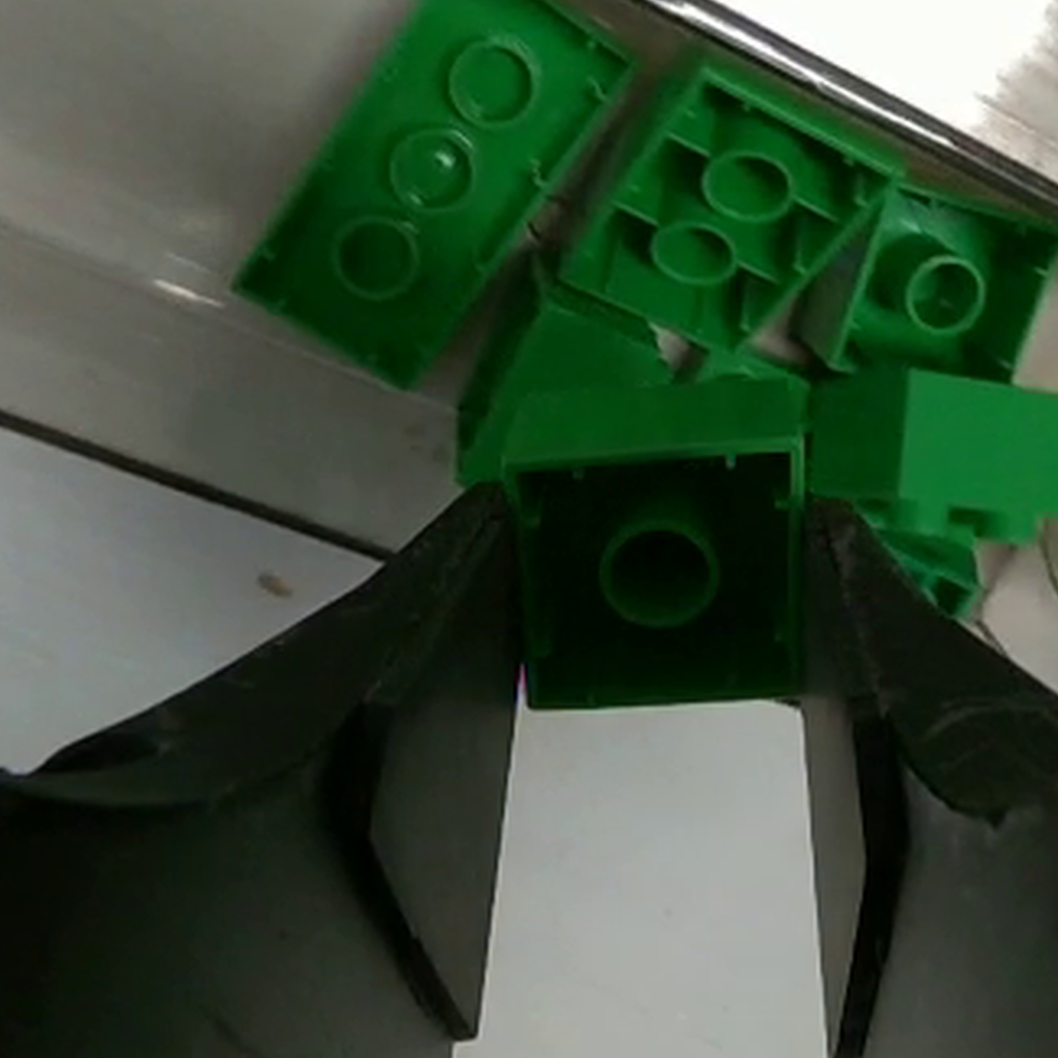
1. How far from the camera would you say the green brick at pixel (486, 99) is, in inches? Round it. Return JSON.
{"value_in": 8}
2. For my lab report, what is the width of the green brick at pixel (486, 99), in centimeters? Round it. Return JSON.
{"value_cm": 3}
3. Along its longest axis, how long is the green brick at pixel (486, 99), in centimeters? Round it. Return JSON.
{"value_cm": 6}
